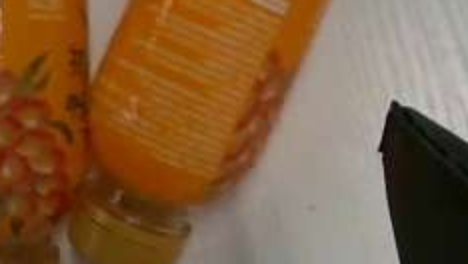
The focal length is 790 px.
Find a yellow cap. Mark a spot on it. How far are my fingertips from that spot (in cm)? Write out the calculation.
Where the fingertips would meet: pixel (171, 123), depth ≈ 14.9 cm
Yellow cap: pixel (117, 245), depth ≈ 25.7 cm
Ahead = object depth − fingertip depth = 25.7 − 14.9 = 10.8 cm
Right of the fingertips ≈ -2.2 cm
Down from the fingertips ≈ 5.2 cm
Straight-line distance = √(ahead² + right² + down²) = √(10.8² + (-2.2)² + 5.2²) = 12.2 cm
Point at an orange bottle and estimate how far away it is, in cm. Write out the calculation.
Location: (211, 43)
Edges: (100, 68), (263, 142)
Size in the image = √((263 − 100)² + (142 − 68)²) = 179 px
True size ≈ 5.8 cm
Depth = focal length × true size / size in the image = 790 × 5.8 / 179 = 25.6 cm
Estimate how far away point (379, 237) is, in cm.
28.1
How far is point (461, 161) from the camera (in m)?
0.111
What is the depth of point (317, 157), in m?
0.291
